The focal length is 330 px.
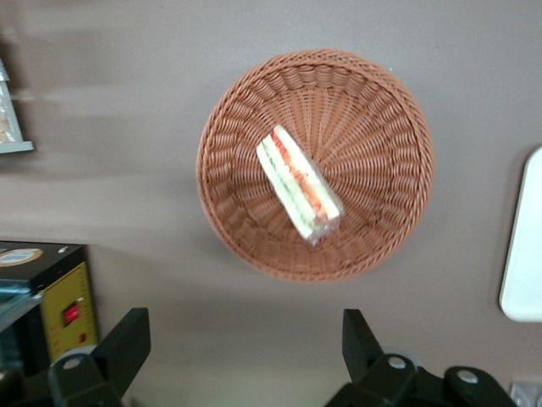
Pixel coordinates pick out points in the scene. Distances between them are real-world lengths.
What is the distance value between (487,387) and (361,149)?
373 mm

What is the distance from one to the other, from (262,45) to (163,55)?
0.435 ft

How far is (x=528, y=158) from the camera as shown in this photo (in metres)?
0.442

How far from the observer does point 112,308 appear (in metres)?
0.547

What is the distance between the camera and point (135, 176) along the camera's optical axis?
1.581 ft

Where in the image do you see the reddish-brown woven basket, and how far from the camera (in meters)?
[389,144], 0.435 meters

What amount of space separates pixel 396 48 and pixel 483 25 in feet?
0.344

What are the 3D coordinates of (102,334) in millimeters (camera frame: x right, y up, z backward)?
(-293, -217, -561)

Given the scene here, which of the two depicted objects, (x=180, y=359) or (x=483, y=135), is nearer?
(x=483, y=135)

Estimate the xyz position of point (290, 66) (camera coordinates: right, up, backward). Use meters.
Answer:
(0.019, 0.162, -0.377)

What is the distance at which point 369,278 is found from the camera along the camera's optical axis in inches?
19.87

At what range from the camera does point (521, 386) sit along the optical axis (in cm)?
54.0

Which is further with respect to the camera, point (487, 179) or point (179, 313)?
point (179, 313)

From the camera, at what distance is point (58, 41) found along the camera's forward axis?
17.20 inches

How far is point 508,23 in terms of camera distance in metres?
0.401

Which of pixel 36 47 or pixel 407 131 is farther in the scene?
pixel 36 47

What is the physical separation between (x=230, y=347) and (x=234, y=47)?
1.517 ft

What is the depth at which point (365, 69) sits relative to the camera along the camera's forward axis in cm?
37.0
